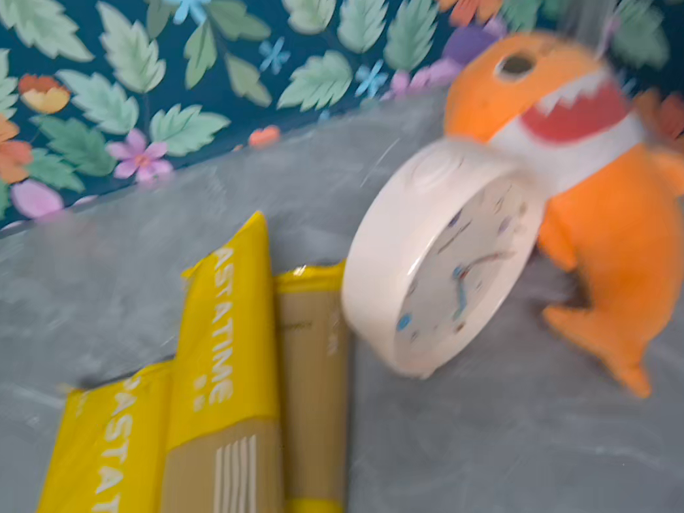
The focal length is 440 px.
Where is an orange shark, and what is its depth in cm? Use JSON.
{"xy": [534, 100], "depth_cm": 26.3}
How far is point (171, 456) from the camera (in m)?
0.256
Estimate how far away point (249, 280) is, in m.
0.296
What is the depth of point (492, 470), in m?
0.251
